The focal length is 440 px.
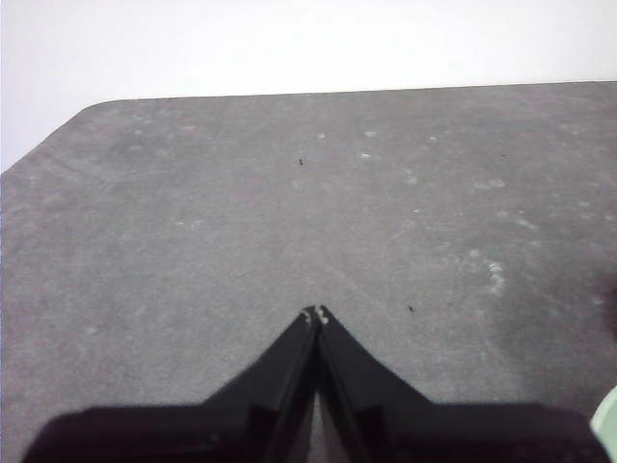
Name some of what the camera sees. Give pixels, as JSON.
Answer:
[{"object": "green bowl", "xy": [607, 424]}]

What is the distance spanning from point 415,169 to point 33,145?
2.174ft

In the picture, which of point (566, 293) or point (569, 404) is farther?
point (566, 293)

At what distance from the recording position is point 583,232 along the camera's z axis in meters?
0.37

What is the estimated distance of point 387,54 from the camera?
2.344ft

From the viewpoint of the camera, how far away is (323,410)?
11.7cm

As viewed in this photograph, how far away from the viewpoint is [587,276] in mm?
326

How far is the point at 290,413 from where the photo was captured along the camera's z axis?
85 mm

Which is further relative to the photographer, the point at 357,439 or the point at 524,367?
the point at 524,367

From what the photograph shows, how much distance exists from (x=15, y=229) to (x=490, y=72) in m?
0.71

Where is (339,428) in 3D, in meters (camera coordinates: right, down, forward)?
(0.005, 0.040, 0.088)

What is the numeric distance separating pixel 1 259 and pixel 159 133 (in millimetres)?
290

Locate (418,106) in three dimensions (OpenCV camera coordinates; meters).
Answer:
(0.156, -0.190, 0.663)

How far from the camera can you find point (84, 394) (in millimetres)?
250

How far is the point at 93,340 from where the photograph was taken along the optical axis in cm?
28.4

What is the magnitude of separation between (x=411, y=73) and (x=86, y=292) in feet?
1.99

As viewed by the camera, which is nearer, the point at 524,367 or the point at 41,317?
the point at 524,367

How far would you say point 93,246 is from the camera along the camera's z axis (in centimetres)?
37.5
